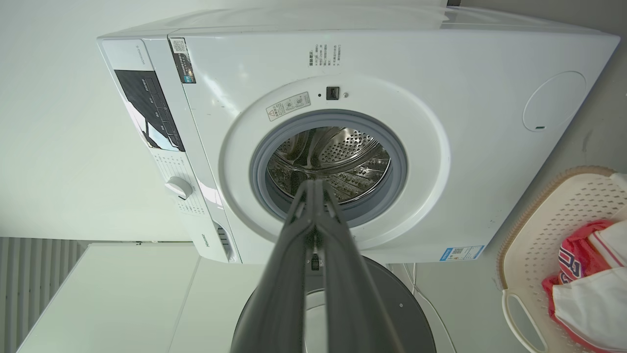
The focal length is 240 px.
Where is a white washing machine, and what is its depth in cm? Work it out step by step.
Position in the image: (408, 102)
Edges: (140, 134), (561, 134)
Size in pixels = 561 - 140 = 421 px
Physical size ~ 81.3 cm
Distance = focal length * physical size / size in pixels = 240 * 81.3 / 421 = 46.3 cm
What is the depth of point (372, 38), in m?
0.34
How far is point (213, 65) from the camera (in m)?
0.37
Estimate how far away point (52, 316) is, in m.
1.22
